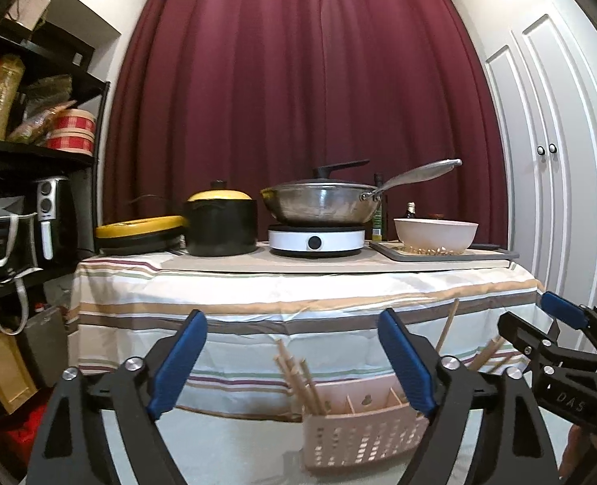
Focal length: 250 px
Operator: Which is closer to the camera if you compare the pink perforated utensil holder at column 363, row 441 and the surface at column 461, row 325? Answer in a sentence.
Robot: In the comparison between the pink perforated utensil holder at column 363, row 441 and the surface at column 461, row 325, the closer to the camera is the pink perforated utensil holder at column 363, row 441.
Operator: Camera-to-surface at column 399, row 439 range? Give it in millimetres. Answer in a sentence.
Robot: Seen from the camera, the surface at column 399, row 439 lies at a depth of 238 mm.
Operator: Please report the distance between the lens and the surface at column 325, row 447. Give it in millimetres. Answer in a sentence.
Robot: The surface at column 325, row 447 is at a depth of 233 mm.
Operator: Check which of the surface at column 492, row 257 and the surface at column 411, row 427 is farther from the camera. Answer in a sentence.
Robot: Checking the surface at column 492, row 257 against the surface at column 411, row 427, the farther from the camera turns out to be the surface at column 492, row 257.
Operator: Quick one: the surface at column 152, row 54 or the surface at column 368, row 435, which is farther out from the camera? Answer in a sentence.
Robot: Between the surface at column 368, row 435 and the surface at column 152, row 54, the object deeper in the scene is the surface at column 152, row 54.
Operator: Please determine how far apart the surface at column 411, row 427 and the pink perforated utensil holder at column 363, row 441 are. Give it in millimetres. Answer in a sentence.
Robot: In the real scene, the surface at column 411, row 427 and the pink perforated utensil holder at column 363, row 441 are separated by 70 mm, point to point.
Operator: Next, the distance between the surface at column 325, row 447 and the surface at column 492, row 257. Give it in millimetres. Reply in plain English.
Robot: Straight-line distance, the surface at column 325, row 447 to the surface at column 492, row 257: 596 mm.
